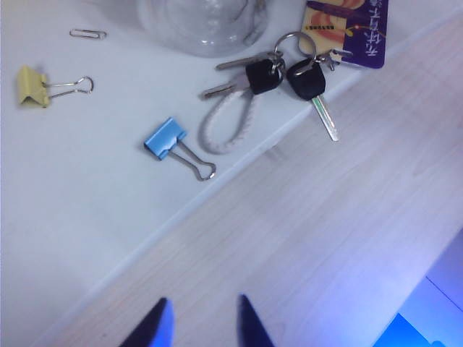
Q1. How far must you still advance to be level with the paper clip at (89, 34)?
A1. 20.3 cm

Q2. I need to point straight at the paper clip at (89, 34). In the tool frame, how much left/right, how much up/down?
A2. 10.4 cm to the left, 5.1 cm up

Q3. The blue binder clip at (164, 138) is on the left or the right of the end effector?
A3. Left

